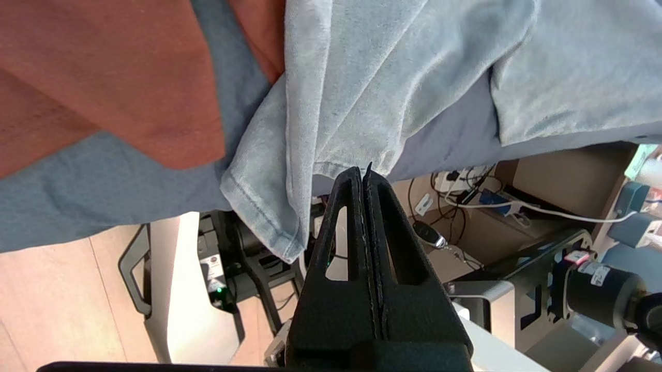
**If you stretched a string from pixel <601, 231> straight to pixel <333, 60>, how long would it be?
1: 1306 millimetres
2: 640 millimetres**
1: 1306 millimetres

**How far away does pixel <601, 231> sit from the point where this was shot?
1: 1158 millimetres
2: 563 millimetres**
1: 1158 millimetres

**How far does pixel <84, 174> lie from the point of view of this shot?
1: 243 millimetres
2: 455 millimetres**
1: 243 millimetres

